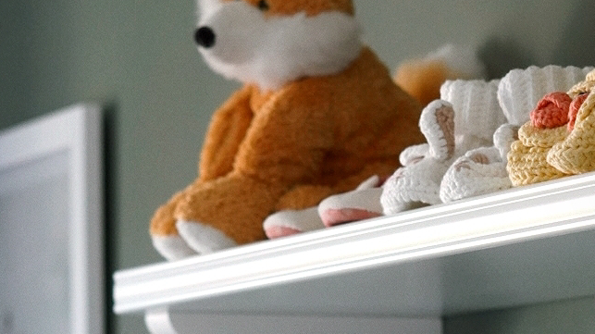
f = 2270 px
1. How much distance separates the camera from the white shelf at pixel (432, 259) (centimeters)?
130.0
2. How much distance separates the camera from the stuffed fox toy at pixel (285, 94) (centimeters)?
157.8
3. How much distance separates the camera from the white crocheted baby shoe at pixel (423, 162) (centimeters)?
136.5
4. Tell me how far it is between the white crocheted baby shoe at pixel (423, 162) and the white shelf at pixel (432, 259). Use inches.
3.6
